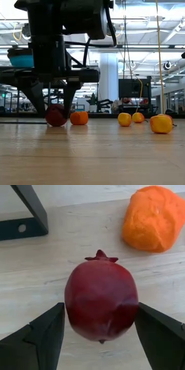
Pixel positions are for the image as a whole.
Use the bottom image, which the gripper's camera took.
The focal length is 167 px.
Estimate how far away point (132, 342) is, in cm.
12.5
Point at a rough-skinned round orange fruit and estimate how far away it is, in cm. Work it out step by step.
Position in the image: (155, 217)
Endpoints: (126, 209), (181, 228)
Apparent size = √((181 - 126)² + (228 - 209)²) = 58 px
Actual size ≈ 3.7 cm
Depth = focal length · actual size / apparent size = 167 · 3.7 / 58 = 10.7 cm
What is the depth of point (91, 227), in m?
0.129
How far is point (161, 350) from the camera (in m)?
0.075
